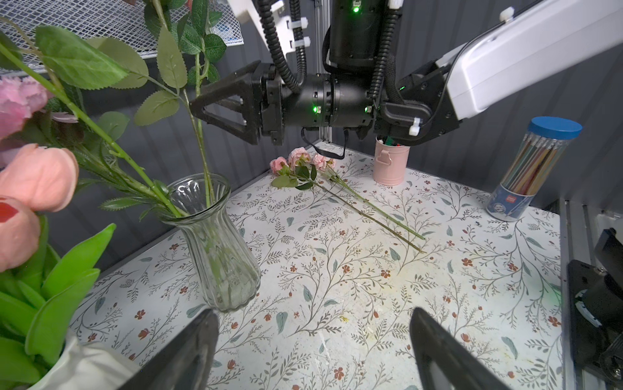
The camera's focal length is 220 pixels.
Input: If I nudge the white vase horizontally to increase its separation from the gripper, does it move right or left?
Output: left
Input: If you covered the half of the photo that doesn't show the white vase, which half would stay visible, right or left?
Output: left
